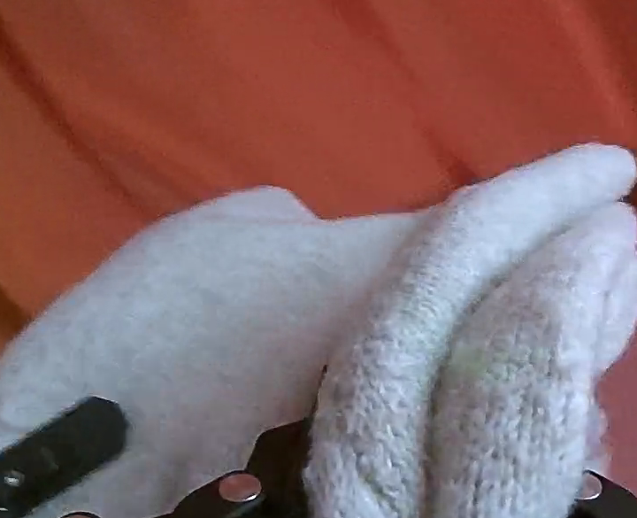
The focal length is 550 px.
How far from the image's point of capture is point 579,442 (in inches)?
2.85

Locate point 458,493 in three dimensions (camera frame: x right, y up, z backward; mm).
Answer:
(19, -34, -72)

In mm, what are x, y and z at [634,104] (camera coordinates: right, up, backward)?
(222, 111, -331)

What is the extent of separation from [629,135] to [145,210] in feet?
1.60

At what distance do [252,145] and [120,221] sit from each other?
0.20 metres

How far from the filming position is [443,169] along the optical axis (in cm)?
46.2

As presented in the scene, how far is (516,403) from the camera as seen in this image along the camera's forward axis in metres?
0.08

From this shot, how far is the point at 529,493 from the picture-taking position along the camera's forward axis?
6.9 centimetres

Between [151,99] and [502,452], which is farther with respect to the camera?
[151,99]

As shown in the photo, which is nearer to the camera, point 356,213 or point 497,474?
point 497,474

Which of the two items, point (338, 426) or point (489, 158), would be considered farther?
point (489, 158)

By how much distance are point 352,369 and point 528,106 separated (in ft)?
1.17

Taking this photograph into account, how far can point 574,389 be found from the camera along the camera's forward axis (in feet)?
0.25

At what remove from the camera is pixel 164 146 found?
0.54 meters

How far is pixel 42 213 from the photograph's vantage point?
637 millimetres

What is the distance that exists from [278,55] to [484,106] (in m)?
0.19

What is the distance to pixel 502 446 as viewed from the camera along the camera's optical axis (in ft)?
0.24
